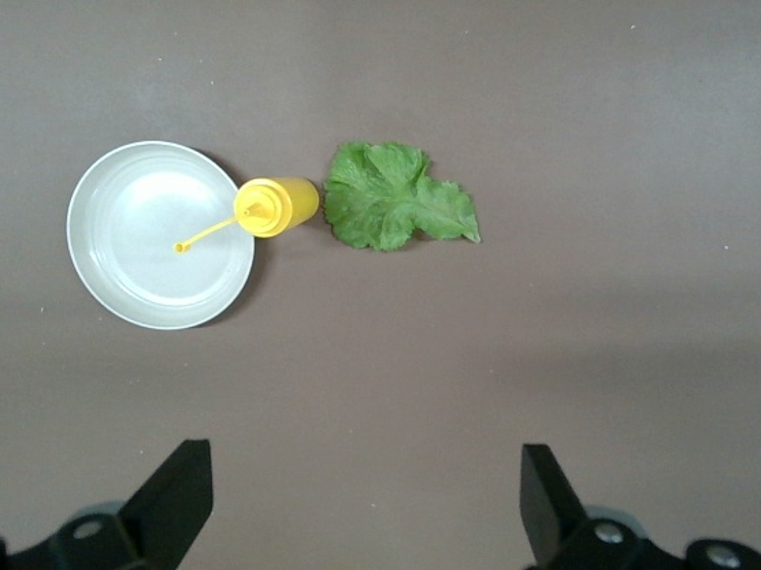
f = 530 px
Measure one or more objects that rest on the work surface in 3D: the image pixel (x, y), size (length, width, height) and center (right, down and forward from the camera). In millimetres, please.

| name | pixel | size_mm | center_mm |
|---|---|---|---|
| yellow squeeze bottle | [263, 207] | [99, 45, 154] | [-109, -70, 492] |
| green lettuce leaf | [377, 197] | [157, 108, 24] | [20, -92, 544] |

